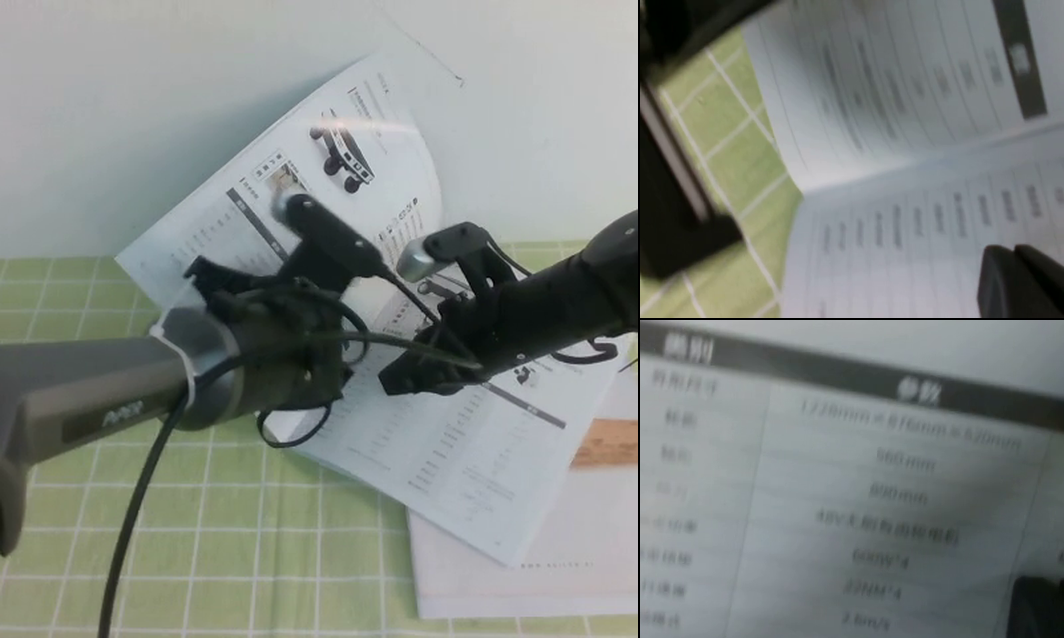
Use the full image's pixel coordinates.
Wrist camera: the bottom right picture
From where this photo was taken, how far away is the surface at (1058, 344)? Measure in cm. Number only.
10.8
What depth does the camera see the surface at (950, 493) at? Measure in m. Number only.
0.112
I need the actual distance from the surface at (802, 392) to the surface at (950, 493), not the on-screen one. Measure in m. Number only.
0.037
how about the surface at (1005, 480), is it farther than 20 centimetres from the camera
No
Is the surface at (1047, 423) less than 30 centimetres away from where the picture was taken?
Yes
